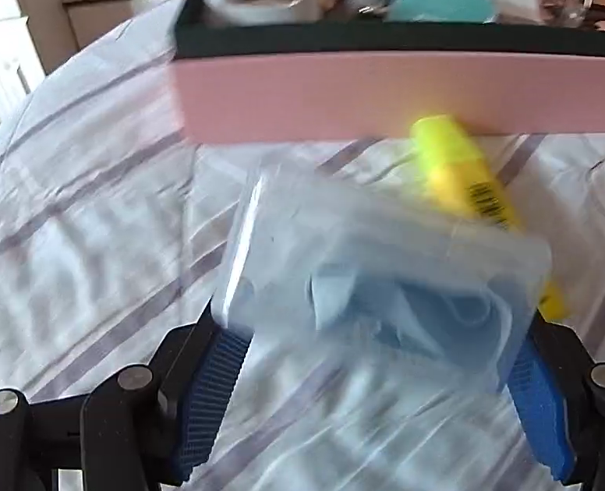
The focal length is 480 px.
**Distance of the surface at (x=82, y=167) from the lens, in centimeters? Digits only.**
20.5

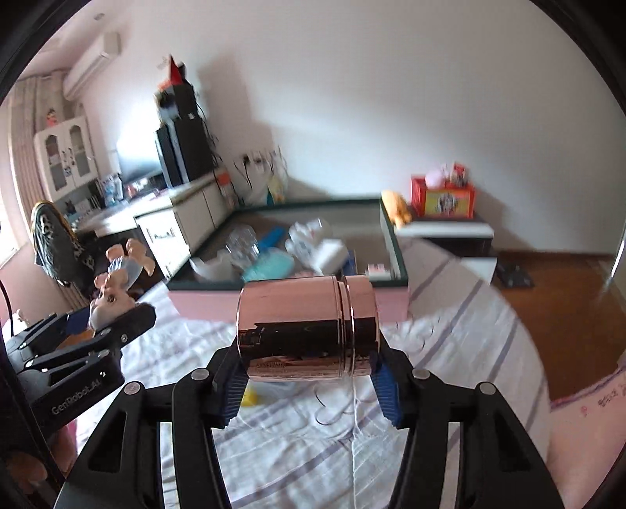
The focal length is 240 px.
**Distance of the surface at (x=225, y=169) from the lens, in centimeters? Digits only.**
132.7

